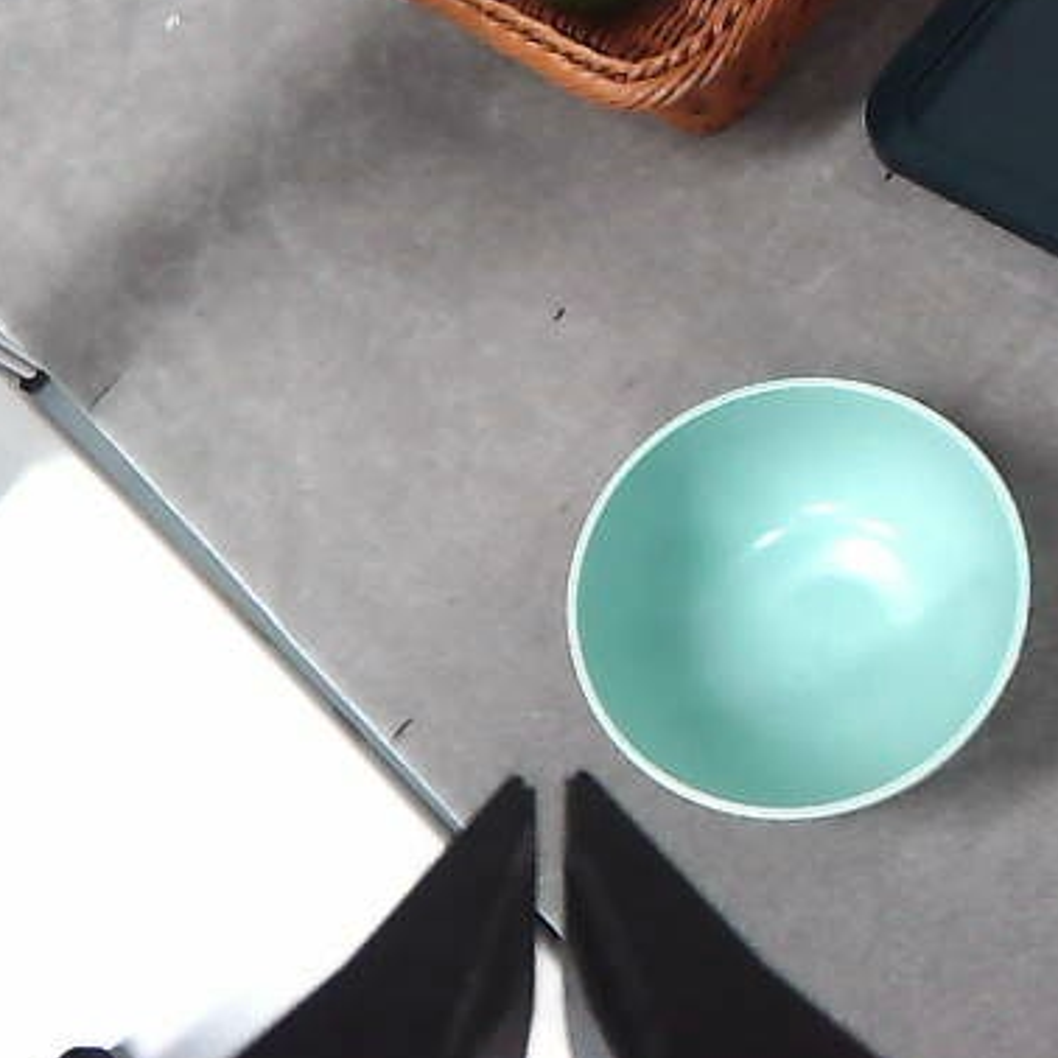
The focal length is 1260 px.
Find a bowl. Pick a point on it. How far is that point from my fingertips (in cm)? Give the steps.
Where the fingertips would meet: at (553, 816), depth ≈ 12.3 cm
Bowl: at (801, 597), depth ≈ 37.7 cm
Ahead = object depth − fingertip depth = 37.7 − 12.3 = 25.4 cm
Right of the fingertips ≈ 7.6 cm
Down from the fingertips ≈ -0.5 cm
Distance = √(ahead² + right² + down²) = √(25.4² + 7.6² + (-0.5)²) = 26.5 cm
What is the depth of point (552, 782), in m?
0.393
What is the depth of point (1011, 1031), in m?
0.317
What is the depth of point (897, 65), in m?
0.433
